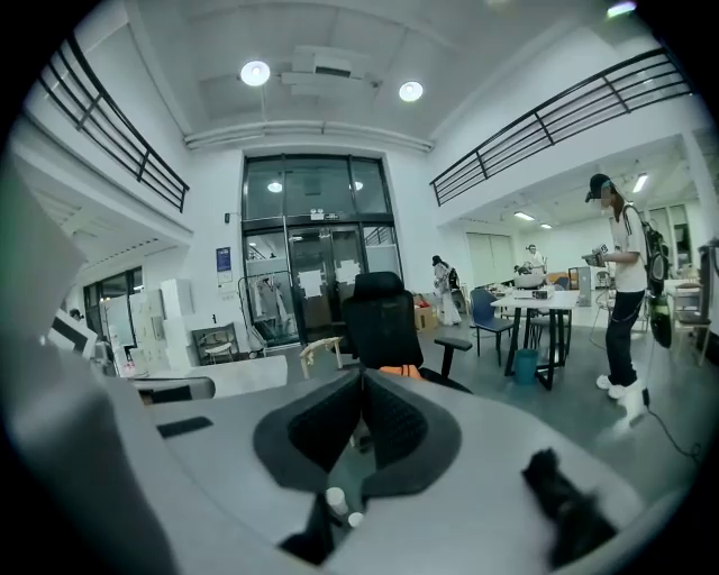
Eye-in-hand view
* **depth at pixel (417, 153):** 401.9 cm
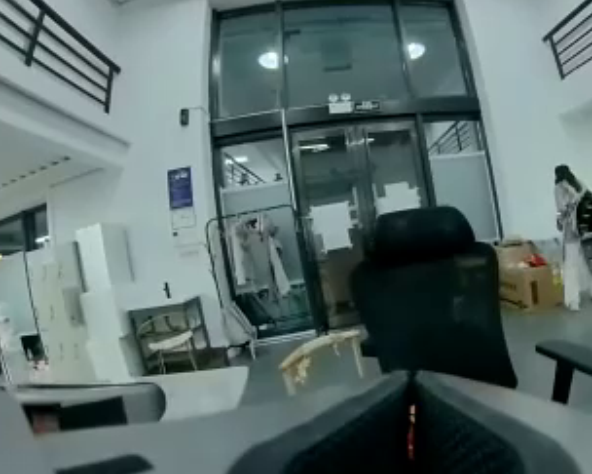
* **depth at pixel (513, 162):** 282.3 cm
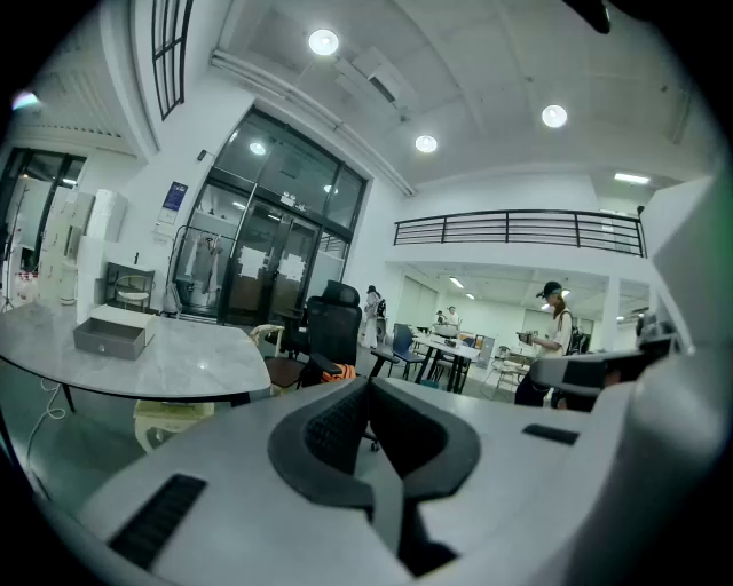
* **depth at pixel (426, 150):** 325.9 cm
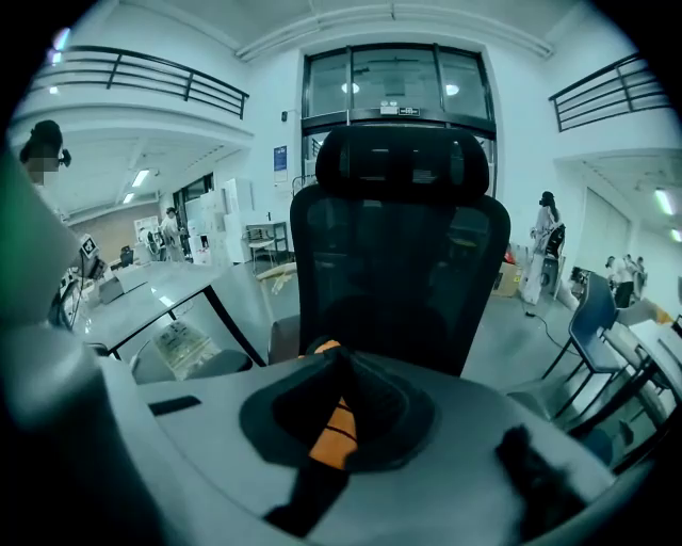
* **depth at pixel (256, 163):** 254.9 cm
